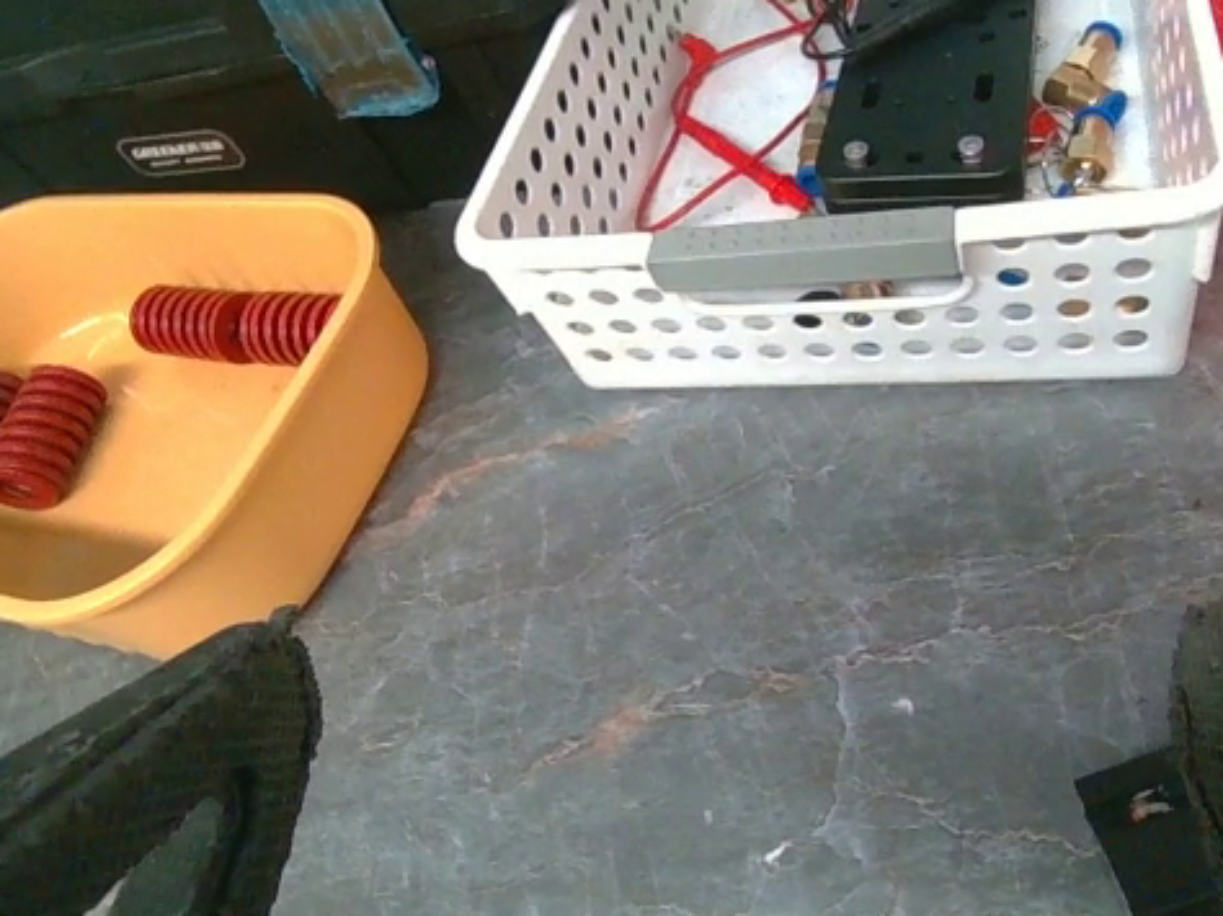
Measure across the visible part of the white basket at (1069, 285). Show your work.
Physical size ≈ 20.1 cm
Opposite edges: (543, 56), (1213, 37)
Size in pixels = √((1213 - 543)² + (56 - 37)²) = 670 px
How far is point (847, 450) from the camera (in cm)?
30.3
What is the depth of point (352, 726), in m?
0.291
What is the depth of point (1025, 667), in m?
0.247
